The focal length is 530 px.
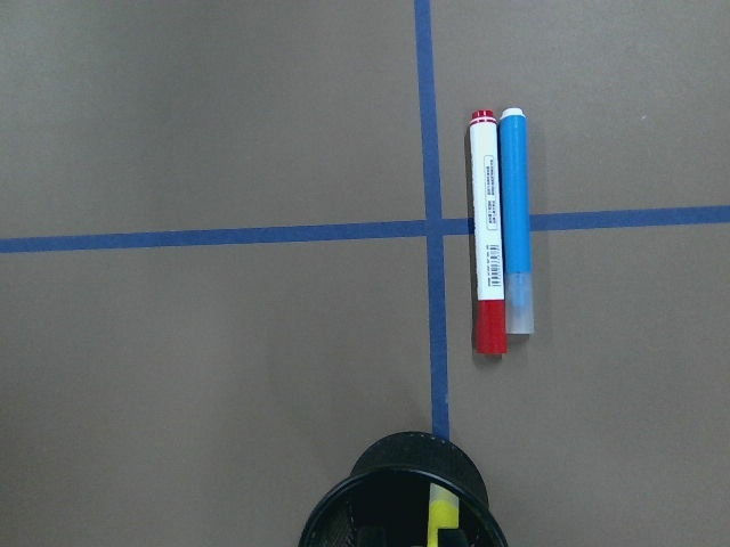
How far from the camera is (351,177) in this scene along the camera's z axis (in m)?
0.334

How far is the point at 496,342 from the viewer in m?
0.299

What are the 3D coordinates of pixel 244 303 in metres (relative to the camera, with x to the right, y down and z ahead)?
(-0.077, 0.021, 0.336)

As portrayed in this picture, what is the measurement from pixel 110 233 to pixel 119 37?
14.0 centimetres

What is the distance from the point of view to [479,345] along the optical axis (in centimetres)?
30.4

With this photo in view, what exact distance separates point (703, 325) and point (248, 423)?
0.273 m

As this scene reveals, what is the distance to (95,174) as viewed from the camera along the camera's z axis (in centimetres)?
36.2

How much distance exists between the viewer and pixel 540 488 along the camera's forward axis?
0.300 metres

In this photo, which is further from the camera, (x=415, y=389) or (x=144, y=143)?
(x=144, y=143)

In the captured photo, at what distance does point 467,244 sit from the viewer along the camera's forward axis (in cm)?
32.0

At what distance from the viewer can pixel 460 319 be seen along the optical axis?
0.316 meters

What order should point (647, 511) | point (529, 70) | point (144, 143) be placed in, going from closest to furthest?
point (647, 511), point (529, 70), point (144, 143)

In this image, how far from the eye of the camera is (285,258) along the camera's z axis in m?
0.335

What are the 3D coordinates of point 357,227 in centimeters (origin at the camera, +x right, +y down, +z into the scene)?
(-0.5, -2.8, 33.0)

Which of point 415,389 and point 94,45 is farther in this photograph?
point 94,45

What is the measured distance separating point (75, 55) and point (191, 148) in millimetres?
117

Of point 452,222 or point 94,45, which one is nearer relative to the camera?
point 452,222

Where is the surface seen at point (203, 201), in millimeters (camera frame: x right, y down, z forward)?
(-107, -47, 348)

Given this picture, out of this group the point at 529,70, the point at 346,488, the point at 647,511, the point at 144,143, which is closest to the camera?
the point at 346,488

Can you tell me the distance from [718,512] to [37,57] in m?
0.525

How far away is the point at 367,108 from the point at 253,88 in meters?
0.079

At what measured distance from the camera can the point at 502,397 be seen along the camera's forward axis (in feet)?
1.010

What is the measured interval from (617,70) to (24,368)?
16.85 inches
